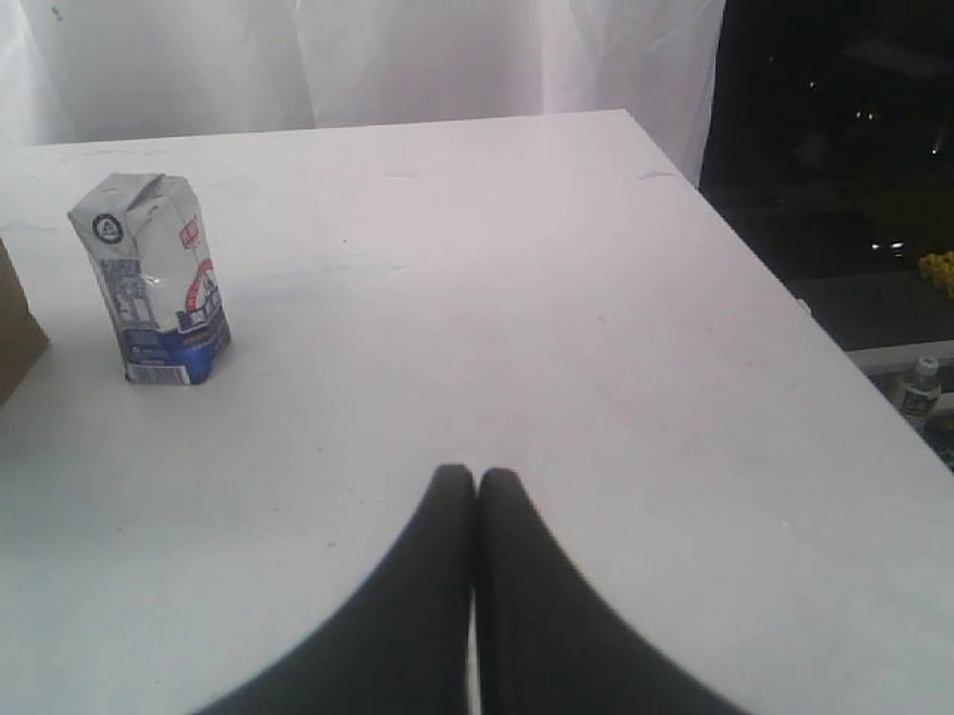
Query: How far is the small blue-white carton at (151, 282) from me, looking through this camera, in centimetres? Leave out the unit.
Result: 36.3
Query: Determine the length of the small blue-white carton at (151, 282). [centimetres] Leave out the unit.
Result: 11.4
